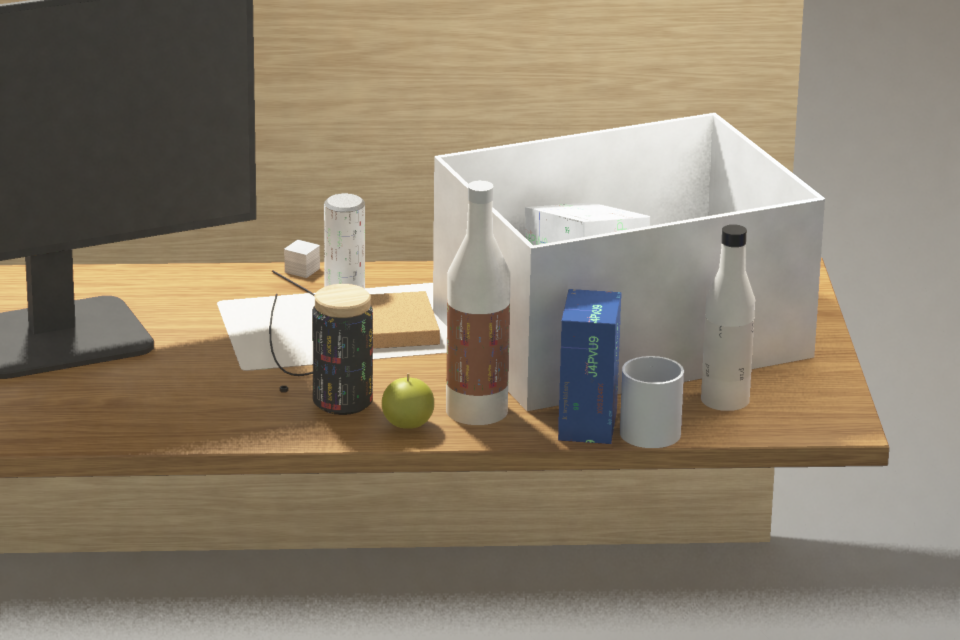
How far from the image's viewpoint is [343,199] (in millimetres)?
4271

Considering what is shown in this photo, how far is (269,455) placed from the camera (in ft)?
12.890

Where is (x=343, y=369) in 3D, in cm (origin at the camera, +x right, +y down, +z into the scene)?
(-16.5, 6.0, 398.7)

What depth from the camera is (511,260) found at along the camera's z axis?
13.128 ft

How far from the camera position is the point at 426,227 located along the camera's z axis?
4.784 meters

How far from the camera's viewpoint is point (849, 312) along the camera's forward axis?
18.969 feet

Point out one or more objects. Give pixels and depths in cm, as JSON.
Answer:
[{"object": "mug", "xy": [651, 402], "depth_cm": 392.9}, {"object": "jar", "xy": [342, 349], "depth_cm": 397.5}]

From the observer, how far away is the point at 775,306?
4.121m

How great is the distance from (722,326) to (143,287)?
814 millimetres

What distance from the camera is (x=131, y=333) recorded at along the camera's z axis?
165.01 inches

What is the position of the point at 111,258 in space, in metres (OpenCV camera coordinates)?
(-0.535, -0.089, 4.777)

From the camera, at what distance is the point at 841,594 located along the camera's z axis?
193.31 inches

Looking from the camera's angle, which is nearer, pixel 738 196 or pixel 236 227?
pixel 738 196

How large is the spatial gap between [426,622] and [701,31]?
950 mm

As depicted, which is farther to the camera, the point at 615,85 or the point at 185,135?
the point at 615,85

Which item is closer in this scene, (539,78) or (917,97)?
(539,78)

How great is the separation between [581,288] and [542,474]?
1019 millimetres

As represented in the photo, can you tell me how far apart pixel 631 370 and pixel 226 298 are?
620 mm
